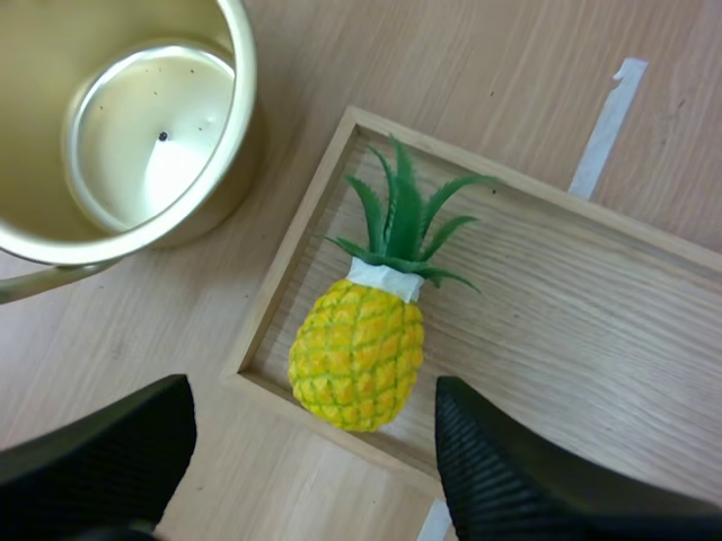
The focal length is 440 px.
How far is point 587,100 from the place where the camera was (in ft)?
0.779

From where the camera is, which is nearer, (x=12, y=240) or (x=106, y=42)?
(x=12, y=240)

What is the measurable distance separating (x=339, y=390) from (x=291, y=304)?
78 millimetres

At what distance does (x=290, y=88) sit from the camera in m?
0.261

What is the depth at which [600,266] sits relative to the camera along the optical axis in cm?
22.0

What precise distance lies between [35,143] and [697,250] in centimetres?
35.2

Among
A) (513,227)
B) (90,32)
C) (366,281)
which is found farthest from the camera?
(90,32)

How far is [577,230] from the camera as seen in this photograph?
0.730ft

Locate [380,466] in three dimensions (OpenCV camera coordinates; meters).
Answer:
(0.008, 0.093, 0.212)

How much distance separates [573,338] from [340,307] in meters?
0.122

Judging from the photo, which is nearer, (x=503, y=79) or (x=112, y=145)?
(x=503, y=79)

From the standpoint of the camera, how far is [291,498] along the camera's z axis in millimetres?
238

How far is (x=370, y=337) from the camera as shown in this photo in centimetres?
17.5

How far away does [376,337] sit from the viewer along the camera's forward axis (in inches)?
6.91

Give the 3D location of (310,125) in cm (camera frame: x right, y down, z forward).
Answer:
(-3.1, -8.8, 25.8)

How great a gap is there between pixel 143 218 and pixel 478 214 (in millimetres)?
195

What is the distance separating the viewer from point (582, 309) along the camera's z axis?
0.720 ft

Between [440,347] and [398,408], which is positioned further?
[440,347]

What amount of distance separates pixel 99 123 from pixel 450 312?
241 mm

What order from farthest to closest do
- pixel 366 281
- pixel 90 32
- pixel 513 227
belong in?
pixel 90 32 > pixel 513 227 > pixel 366 281

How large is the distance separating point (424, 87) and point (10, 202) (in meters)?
0.225

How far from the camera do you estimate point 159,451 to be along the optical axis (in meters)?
0.097

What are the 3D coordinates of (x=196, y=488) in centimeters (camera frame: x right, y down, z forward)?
(-9.5, 12.1, 24.6)
